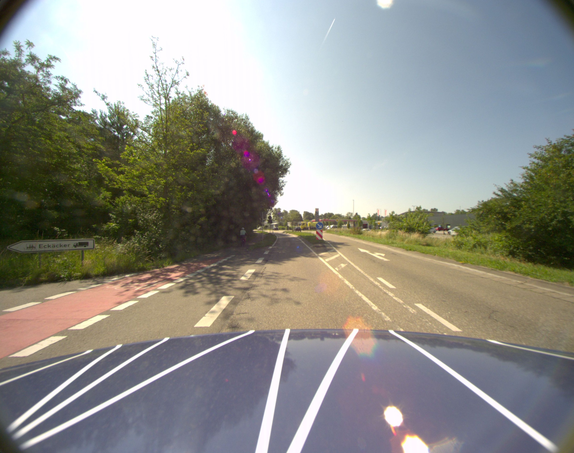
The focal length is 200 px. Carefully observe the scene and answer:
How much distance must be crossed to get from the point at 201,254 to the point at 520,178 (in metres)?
16.8

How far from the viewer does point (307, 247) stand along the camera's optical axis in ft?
55.8

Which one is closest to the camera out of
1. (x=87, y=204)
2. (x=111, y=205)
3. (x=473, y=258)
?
(x=473, y=258)

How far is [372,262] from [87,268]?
1098 cm

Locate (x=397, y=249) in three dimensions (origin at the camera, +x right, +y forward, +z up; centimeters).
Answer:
(671, 1237, -128)

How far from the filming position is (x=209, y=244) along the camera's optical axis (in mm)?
17179

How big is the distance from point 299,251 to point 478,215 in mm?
9318

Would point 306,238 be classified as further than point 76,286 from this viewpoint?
Yes

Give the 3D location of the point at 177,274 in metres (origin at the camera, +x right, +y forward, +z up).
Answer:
(-4.27, 7.79, -1.77)

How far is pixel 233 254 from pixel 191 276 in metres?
6.14

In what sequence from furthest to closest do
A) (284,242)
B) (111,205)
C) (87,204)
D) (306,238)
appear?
(306,238), (284,242), (111,205), (87,204)

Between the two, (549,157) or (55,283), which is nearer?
(55,283)

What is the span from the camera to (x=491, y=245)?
10823mm

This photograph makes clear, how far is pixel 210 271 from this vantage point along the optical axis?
8186 millimetres

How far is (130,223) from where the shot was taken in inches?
459

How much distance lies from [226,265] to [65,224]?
475 inches

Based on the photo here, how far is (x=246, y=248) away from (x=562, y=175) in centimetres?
1755

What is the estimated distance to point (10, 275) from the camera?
6.03 metres

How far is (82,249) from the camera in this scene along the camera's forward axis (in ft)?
24.5

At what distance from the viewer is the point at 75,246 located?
24.1 feet

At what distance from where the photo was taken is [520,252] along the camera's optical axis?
28.8 ft

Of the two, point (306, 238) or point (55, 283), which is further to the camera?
point (306, 238)

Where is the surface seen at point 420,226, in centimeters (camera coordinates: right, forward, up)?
(1438, 2186, 27)
